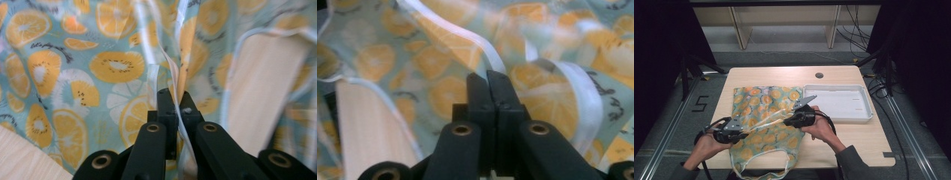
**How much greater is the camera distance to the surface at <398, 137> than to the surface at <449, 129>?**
about 162 mm

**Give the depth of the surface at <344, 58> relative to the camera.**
about 270 mm

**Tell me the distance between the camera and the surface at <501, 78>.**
about 108 mm

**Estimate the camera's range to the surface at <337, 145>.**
about 257 mm

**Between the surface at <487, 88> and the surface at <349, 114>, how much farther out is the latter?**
about 155 mm

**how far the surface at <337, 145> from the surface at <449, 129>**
about 238 mm

